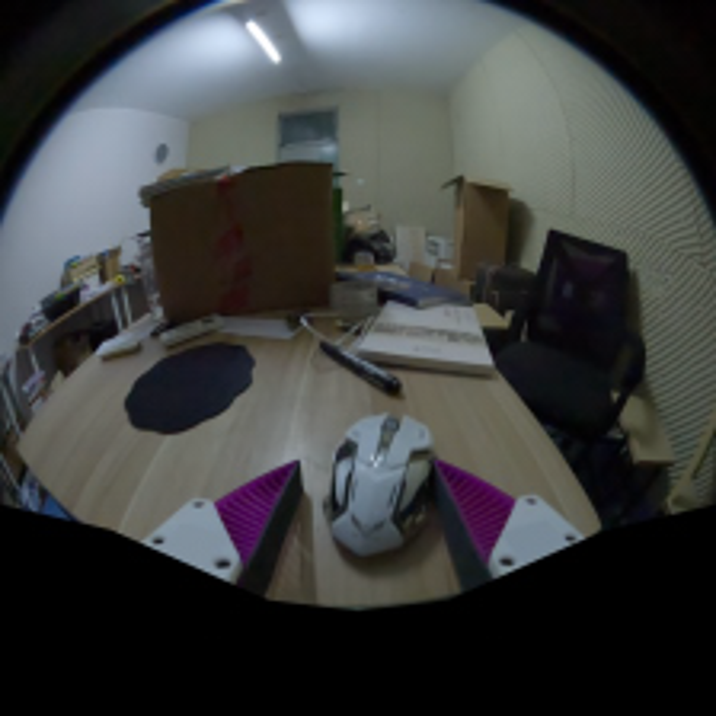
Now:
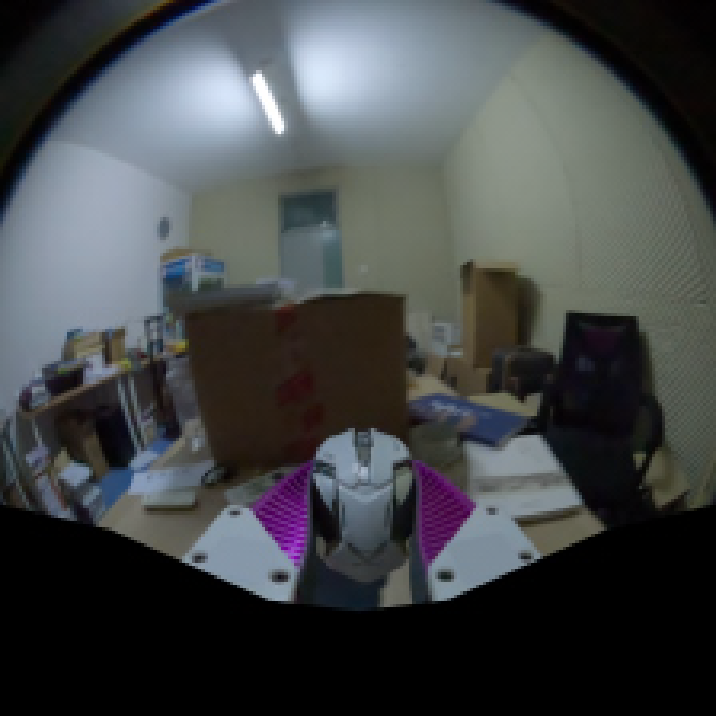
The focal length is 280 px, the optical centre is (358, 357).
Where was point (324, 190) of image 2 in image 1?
[324, 109]
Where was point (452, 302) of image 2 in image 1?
[449, 220]
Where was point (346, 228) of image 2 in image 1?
[345, 143]
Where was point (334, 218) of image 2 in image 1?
[333, 134]
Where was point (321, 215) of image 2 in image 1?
[320, 131]
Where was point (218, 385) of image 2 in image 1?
[170, 246]
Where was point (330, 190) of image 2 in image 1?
[331, 109]
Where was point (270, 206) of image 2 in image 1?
[268, 124]
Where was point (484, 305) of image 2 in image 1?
[472, 218]
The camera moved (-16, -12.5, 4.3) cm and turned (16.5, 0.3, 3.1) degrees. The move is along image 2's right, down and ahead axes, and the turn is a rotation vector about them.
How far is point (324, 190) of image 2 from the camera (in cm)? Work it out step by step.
In image 1: (324, 109)
Lens distortion: too large to triangulate
Estimated depth ≈ 340.5 cm
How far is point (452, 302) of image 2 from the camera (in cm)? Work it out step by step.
In image 1: (449, 220)
Lens distortion: too large to triangulate
Estimated depth ≈ 365.6 cm
